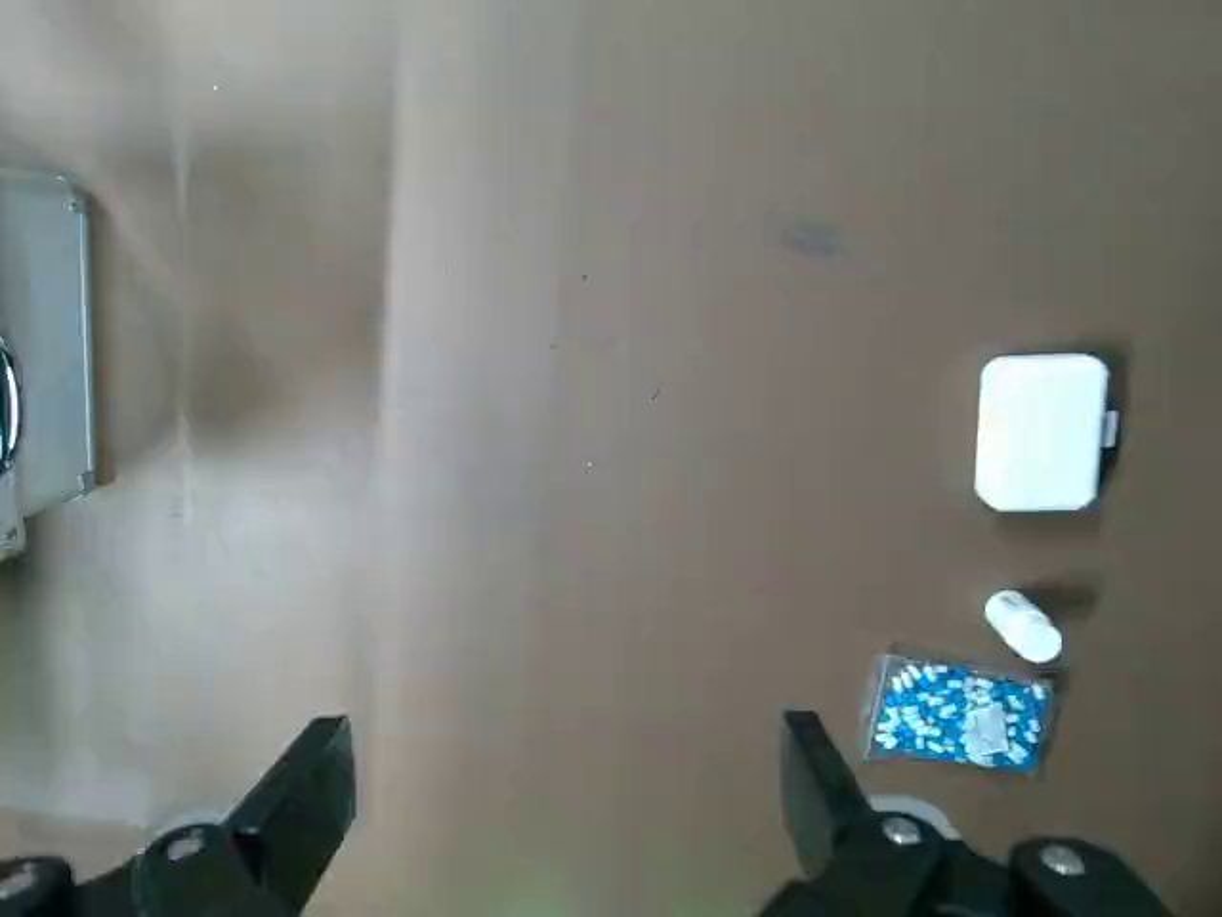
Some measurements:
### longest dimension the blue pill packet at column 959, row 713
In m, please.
I'd put the blue pill packet at column 959, row 713 at 0.144 m.

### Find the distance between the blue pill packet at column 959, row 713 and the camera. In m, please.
0.586 m or so.

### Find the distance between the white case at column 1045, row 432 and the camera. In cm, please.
The depth is 50.7 cm.

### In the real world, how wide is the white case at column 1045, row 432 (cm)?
Looks like 10.2 cm.

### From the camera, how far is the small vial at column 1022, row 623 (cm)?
Depth: 53.5 cm.

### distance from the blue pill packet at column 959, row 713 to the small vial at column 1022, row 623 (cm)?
They're about 10.0 cm apart.

